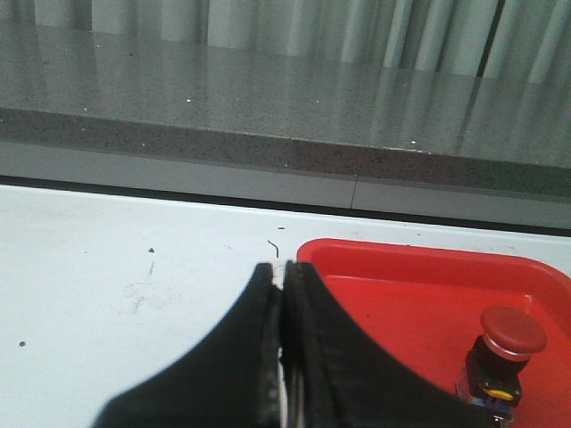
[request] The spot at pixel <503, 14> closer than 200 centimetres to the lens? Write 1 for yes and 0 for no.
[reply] 1
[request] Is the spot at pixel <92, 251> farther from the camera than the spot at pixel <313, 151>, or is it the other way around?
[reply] The spot at pixel <313, 151>
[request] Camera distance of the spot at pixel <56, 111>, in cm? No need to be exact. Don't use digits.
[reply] Fifty centimetres
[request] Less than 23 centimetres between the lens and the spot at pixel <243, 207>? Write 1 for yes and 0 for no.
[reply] 0
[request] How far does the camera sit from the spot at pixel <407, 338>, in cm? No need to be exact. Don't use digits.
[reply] Thirty-six centimetres
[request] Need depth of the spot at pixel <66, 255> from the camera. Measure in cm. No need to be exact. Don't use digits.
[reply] Forty-two centimetres
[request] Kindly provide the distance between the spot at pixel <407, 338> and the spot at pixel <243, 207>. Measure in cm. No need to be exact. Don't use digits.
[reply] Twenty-seven centimetres
